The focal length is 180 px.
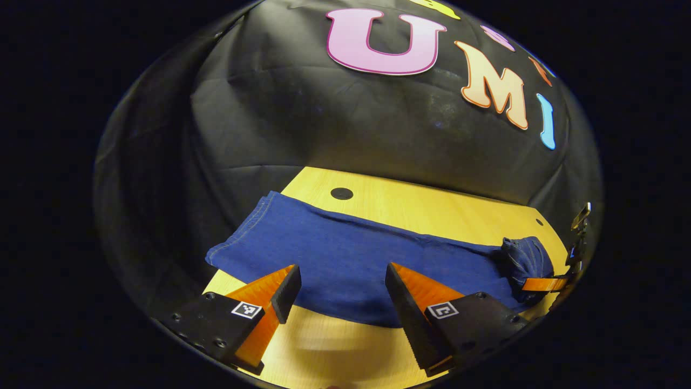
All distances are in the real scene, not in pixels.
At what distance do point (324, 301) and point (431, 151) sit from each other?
0.45 m

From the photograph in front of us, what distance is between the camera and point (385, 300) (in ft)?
0.56

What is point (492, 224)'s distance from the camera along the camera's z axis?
1.074 ft

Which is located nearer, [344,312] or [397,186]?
[344,312]

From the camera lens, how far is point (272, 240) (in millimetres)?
246

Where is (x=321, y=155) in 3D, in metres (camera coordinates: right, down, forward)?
(-0.066, -0.136, 0.465)

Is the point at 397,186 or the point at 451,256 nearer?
the point at 451,256

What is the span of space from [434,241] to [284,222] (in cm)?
26.4

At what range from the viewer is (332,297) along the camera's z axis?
0.17 meters

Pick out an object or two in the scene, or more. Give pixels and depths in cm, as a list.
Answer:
- jeans (351, 259): 23.1 cm

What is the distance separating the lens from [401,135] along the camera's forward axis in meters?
0.40

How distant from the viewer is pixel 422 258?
23.7 centimetres

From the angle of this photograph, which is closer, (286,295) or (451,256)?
(286,295)

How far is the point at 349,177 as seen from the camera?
0.47m

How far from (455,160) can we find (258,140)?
570 millimetres

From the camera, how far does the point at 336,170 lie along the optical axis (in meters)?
0.49

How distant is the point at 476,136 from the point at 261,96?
2.002 feet

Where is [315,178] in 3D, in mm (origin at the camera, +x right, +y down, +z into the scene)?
(-77, -58, 442)
